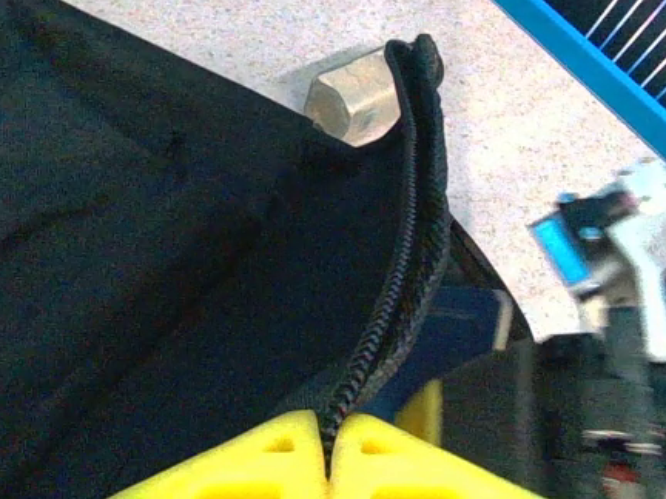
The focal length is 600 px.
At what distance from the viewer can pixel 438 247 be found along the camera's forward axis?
0.355 feet

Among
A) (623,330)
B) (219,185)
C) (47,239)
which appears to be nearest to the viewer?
(623,330)

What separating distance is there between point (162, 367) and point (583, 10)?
0.55m

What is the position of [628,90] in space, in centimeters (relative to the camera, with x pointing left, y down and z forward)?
(-28.5, -15.4, 57.6)

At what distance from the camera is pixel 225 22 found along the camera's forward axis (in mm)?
474

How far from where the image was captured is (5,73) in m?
0.30

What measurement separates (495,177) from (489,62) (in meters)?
0.13

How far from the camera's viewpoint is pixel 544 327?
0.41 meters

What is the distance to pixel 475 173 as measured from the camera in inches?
18.11

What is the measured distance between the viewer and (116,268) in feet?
0.91

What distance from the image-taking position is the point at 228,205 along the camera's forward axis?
0.31 m

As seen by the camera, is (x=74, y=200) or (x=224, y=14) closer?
(x=74, y=200)

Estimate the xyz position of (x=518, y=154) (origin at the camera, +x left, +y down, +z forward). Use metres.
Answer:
(-0.149, -0.076, 0.482)

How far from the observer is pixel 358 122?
0.42 m

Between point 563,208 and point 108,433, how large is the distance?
0.698 ft

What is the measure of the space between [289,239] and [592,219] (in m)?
0.16

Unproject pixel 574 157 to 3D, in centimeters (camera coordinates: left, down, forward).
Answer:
(-19.9, -7.6, 49.7)

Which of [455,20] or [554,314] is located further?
[455,20]

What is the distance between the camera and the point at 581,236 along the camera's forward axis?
0.23 metres

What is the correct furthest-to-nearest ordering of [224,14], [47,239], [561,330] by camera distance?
[224,14]
[561,330]
[47,239]

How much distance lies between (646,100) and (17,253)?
559 millimetres

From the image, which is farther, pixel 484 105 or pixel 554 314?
pixel 484 105

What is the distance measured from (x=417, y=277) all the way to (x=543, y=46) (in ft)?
1.77
